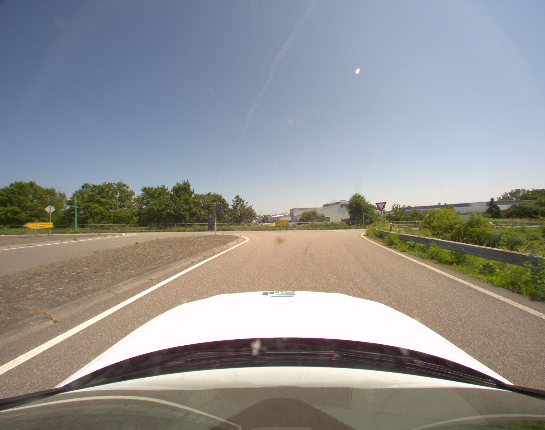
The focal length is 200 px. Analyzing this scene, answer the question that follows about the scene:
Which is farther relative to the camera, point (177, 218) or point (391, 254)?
point (177, 218)

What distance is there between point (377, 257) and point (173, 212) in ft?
113

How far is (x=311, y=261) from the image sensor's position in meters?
6.78

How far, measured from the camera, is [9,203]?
34.4m

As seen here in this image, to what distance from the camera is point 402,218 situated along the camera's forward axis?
43147mm

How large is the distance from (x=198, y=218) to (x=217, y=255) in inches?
1223

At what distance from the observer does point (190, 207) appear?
1465 inches

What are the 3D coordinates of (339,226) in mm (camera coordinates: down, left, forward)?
(2325, -12014, 38664)

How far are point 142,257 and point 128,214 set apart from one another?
3502 centimetres

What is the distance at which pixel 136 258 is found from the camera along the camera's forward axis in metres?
6.93

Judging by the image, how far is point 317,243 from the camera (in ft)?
38.1

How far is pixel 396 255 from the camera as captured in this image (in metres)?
7.72

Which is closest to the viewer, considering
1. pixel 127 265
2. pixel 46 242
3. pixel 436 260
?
pixel 127 265

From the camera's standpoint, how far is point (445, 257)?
21.5 ft

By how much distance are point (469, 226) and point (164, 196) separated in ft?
142

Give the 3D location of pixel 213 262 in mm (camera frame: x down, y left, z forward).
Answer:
(1653, 2140, 6949)

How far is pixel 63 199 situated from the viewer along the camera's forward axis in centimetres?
4002

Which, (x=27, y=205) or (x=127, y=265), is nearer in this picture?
(x=127, y=265)

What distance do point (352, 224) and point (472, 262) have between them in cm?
3518

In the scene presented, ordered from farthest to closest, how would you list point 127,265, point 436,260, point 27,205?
point 27,205
point 436,260
point 127,265

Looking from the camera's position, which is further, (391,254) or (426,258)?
(391,254)

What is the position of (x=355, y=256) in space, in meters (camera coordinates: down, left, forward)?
(1.57, -2.92, 7.54)

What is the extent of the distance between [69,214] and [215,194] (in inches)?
960
